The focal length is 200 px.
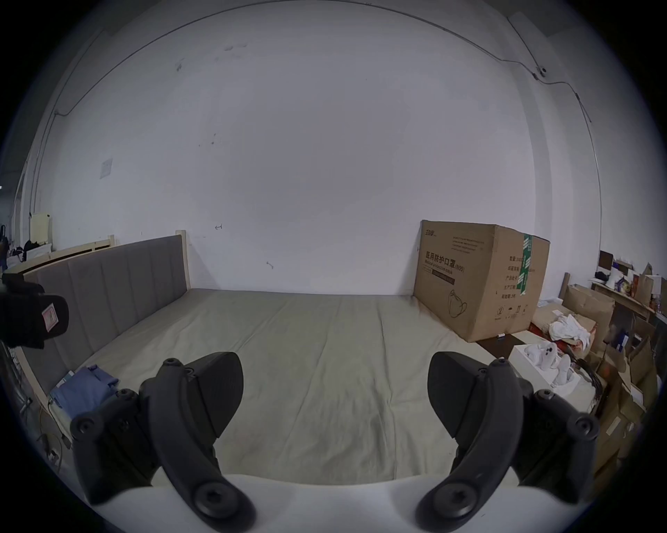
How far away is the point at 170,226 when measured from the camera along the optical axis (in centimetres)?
100.5

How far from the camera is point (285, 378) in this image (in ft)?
1.60

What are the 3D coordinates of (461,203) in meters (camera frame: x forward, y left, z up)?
(1.112, -0.863, 0.426)

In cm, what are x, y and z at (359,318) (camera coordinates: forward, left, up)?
(89.2, -11.9, -23.8)

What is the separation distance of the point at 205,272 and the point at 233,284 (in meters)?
0.21

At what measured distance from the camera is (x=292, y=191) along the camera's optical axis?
1.04m

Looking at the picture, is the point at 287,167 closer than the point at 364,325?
No

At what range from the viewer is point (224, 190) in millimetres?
1004

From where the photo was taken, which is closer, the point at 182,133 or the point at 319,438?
the point at 319,438

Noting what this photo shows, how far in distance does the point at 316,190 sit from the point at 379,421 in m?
1.07

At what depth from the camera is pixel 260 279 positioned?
114.2 cm

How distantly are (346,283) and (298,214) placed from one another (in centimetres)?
49.2

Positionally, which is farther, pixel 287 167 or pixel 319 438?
pixel 287 167

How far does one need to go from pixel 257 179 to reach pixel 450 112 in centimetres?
137.8

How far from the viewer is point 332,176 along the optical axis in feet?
3.41

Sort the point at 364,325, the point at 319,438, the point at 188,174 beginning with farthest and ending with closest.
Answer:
1. the point at 188,174
2. the point at 364,325
3. the point at 319,438

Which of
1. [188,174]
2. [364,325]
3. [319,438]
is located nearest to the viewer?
[319,438]

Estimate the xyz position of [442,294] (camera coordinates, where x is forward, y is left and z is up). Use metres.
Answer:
(0.913, -0.562, -0.142)

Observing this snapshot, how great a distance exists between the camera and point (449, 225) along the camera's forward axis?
88.0 cm

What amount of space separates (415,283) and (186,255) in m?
1.51

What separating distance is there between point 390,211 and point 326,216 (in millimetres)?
378

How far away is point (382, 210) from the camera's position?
1106mm

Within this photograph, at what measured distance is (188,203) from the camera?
99.3cm
